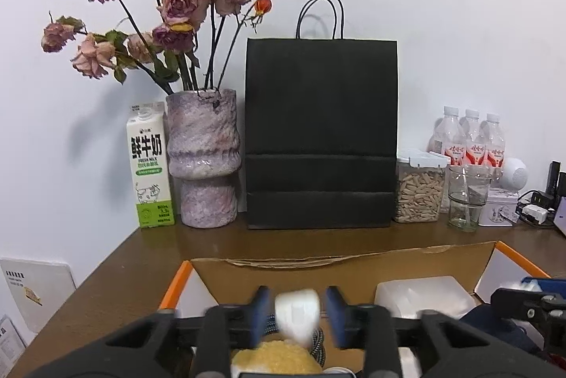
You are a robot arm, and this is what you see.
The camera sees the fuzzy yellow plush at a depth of 15 cm.
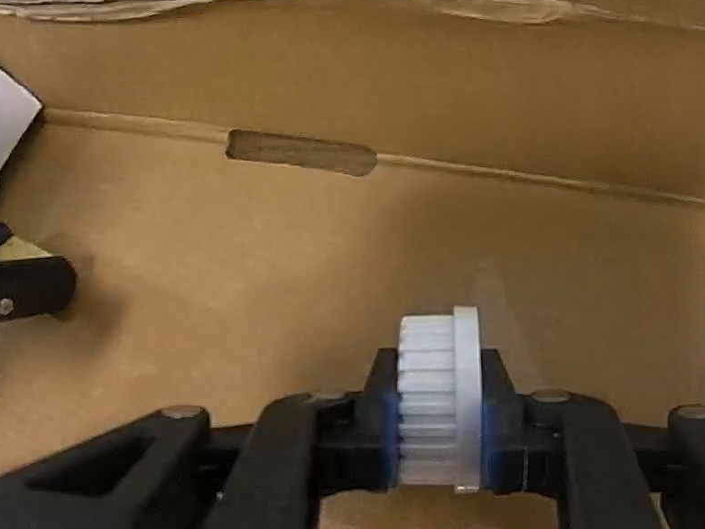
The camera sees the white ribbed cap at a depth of 11 cm.
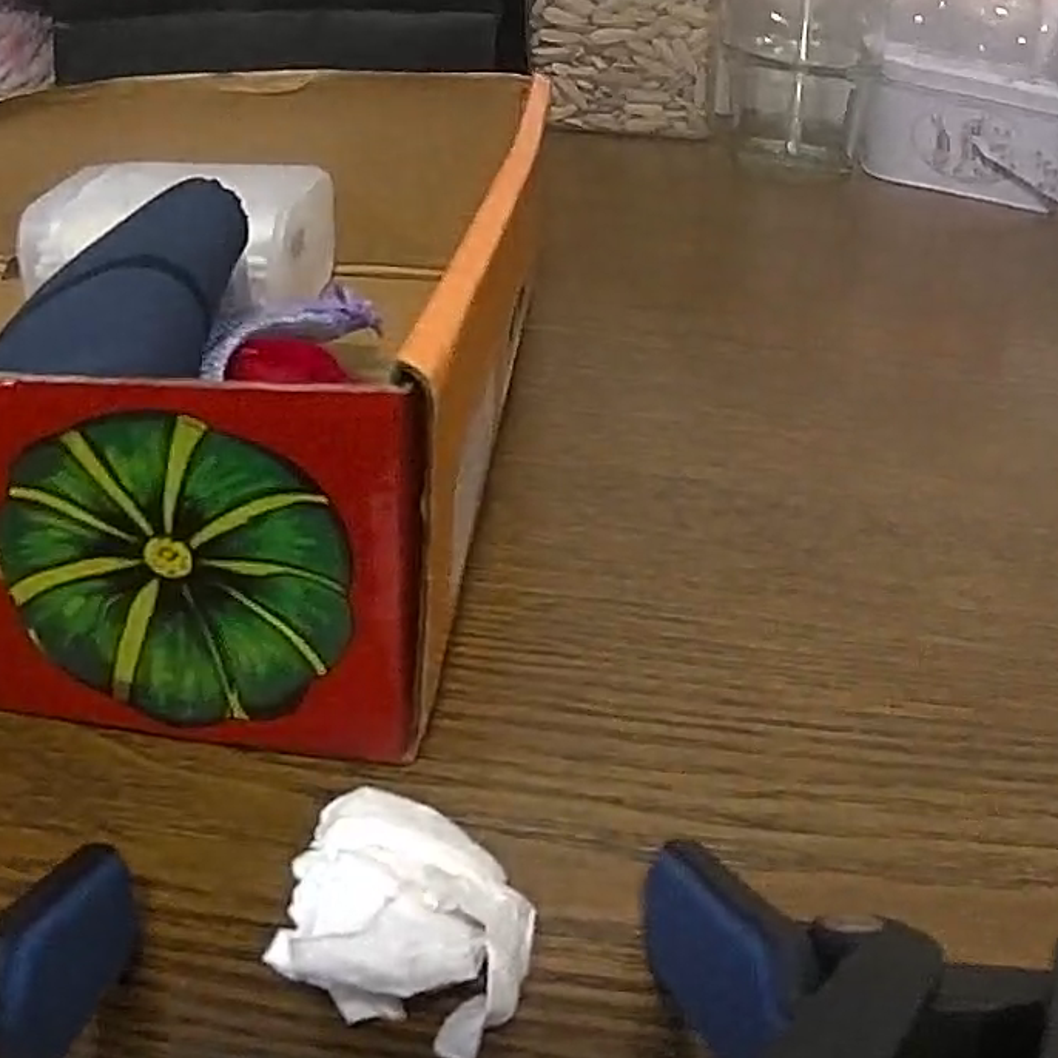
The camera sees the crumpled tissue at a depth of 14 cm.
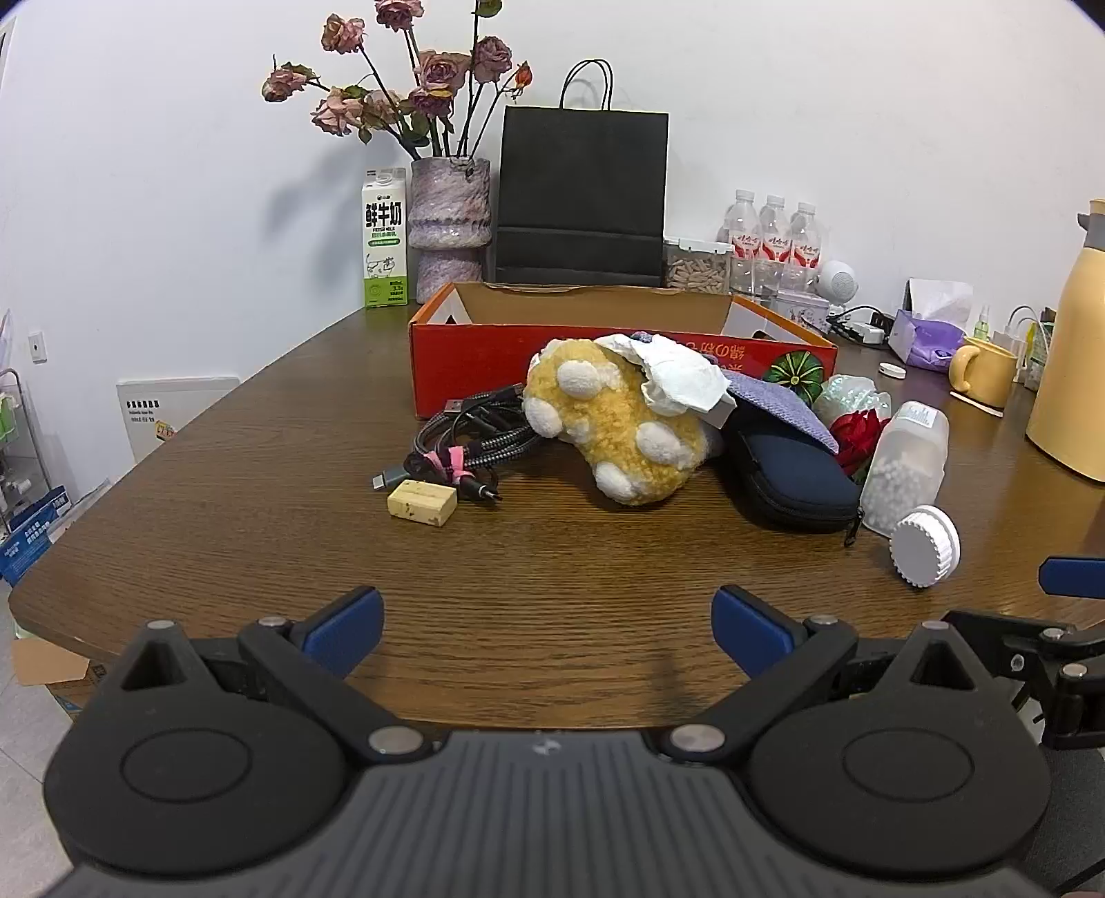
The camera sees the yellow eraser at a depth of 26 cm.
